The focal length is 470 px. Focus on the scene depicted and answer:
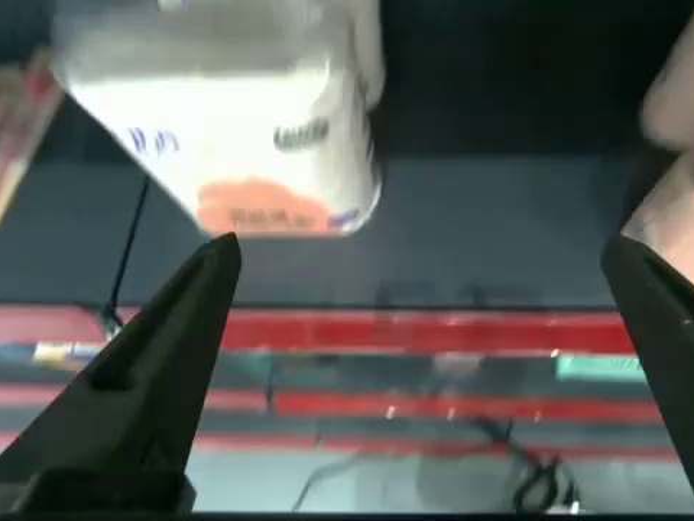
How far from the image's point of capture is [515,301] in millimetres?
341

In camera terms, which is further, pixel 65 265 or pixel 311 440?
pixel 311 440

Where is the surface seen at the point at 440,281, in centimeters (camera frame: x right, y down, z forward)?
(7.2, 1.6, 35.6)

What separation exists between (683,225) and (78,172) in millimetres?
476

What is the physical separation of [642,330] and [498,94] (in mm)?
364

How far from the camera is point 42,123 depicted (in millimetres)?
473

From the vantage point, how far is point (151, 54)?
0.27 metres

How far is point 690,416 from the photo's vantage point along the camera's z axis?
8.7 cm

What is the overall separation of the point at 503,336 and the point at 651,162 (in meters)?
0.20

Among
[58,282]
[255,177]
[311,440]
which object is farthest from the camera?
[311,440]

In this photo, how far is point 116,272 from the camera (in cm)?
39.9

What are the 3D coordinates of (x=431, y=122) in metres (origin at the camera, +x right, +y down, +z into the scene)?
(0.076, -0.122, 0.419)

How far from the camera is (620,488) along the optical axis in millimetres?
964

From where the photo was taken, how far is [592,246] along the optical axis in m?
0.35

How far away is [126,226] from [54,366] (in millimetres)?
492

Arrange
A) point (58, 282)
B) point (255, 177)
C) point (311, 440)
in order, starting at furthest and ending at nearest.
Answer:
point (311, 440)
point (58, 282)
point (255, 177)

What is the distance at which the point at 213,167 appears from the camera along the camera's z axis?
1.042 feet

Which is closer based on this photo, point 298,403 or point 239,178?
point 239,178

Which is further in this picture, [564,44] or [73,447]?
[564,44]

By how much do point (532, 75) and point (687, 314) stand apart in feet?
1.28

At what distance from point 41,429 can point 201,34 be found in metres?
0.25

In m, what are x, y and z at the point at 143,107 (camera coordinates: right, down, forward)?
(-0.114, -0.086, 0.280)

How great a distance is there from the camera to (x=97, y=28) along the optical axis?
276 millimetres
